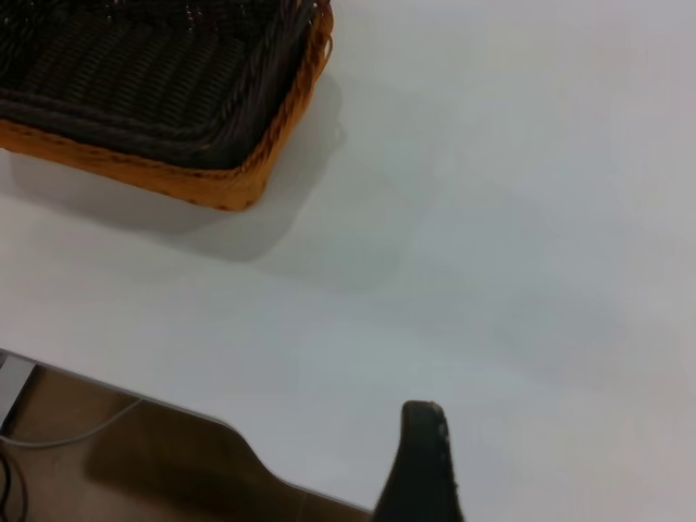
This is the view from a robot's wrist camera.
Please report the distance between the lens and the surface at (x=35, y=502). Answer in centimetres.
109.0
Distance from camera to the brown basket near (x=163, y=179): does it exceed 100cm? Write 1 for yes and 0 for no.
0
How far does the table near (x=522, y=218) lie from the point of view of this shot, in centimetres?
51.7
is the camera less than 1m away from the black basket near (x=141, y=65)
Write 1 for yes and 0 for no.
1
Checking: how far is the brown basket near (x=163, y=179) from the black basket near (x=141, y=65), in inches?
6.2
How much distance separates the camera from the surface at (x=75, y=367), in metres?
0.472
